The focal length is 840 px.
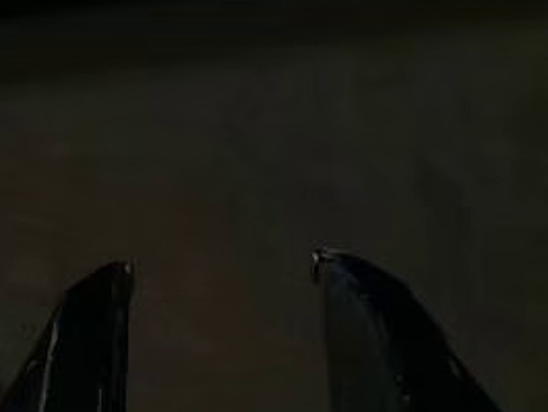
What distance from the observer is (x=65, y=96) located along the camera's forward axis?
1.504 ft

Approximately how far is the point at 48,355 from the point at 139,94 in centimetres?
39.1

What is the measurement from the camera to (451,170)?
1.694 ft

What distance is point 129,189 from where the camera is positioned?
50.5cm

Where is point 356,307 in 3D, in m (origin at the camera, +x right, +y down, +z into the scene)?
(0.009, 0.011, 0.096)

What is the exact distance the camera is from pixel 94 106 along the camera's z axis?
46.4 centimetres

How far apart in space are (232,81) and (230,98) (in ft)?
0.04

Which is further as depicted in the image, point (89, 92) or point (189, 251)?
point (189, 251)

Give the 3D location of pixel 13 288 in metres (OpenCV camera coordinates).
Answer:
(-0.175, 0.055, 0.551)

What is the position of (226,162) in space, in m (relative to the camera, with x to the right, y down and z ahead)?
(-0.029, -0.027, 0.498)

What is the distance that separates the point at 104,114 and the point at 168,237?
0.327ft

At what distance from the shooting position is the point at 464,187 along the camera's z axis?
525 mm

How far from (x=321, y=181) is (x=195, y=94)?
0.10 meters

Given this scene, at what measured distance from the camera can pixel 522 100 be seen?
489 mm

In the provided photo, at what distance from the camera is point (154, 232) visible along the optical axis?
52.9cm

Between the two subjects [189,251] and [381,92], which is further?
[189,251]

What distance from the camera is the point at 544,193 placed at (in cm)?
53.4

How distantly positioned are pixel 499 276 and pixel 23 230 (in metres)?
0.31

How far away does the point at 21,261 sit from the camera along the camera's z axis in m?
0.54

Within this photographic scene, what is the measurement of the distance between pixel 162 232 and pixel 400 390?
0.46 m
